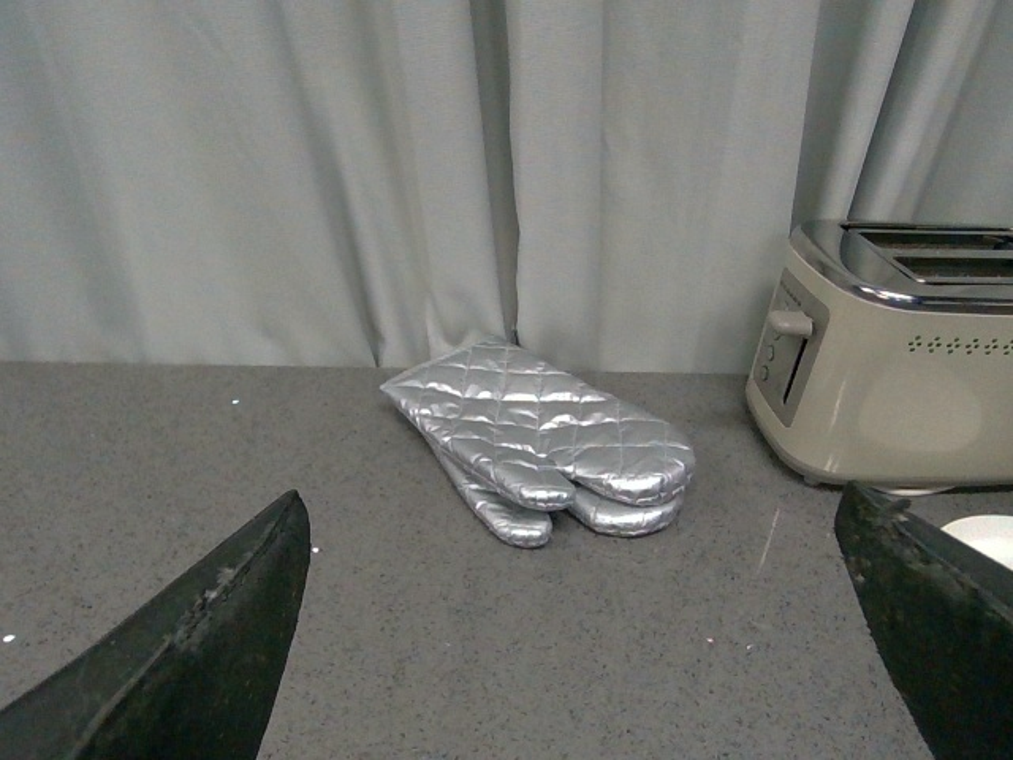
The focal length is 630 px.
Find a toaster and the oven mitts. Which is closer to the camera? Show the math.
Toaster: at (902, 382), depth ≈ 46.4 cm
Oven mitts: at (538, 436), depth ≈ 54.5 cm
Comparison: 46.4 < 54.5
Answer: toaster
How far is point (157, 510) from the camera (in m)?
0.498
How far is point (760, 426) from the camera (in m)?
0.580
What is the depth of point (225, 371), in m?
0.678
